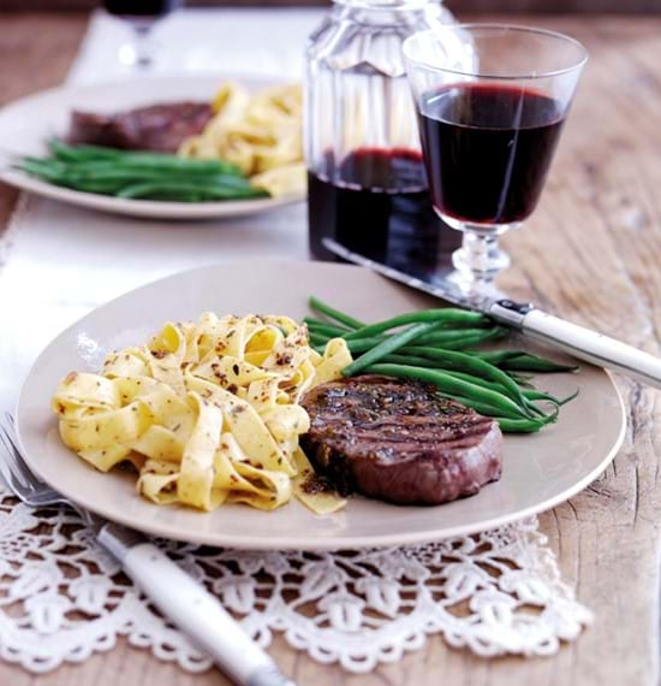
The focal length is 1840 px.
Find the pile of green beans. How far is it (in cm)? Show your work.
Pixel: (446, 360)
Edge pixels: (307, 317), (566, 401)
Span in the image = √((566 - 307)² + (401 - 317)²) = 272 px
True span ≈ 12.8 cm
Distance from the camera = focal length · true span / span in the image = 1840 · 12.8 / 272 = 86.6 cm
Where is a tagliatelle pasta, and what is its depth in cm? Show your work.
Pixel: (206, 412)
Edge pixels: (59, 421), (338, 376)
Span in the image = √((338 - 59)² + (421 - 376)²) = 283 px
True span ≈ 12.0 cm
Distance from the camera = focal length · true span / span in the image = 1840 · 12.0 / 283 = 78.0 cm
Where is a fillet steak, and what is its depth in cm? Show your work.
Pixel: (399, 441)
Edge pixels: (310, 421), (500, 462)
Span in the image = √((500 - 310)² + (462 - 421)²) = 194 px
True span ≈ 8.1 cm
Distance from the camera = focal length · true span / span in the image = 1840 · 8.1 / 194 = 76.8 cm
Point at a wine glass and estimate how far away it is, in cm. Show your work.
Pixel: (489, 130)
Edge pixels: (470, 291), (501, 27)
Span in the image = √((501 - 470)² + (291 - 27)²) = 266 px
True span ≈ 13.4 cm
Distance from the camera = focal length · true span / span in the image = 1840 · 13.4 / 266 = 92.7 cm
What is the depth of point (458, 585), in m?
0.743
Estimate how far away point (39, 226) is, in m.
1.094
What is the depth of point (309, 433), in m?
0.780
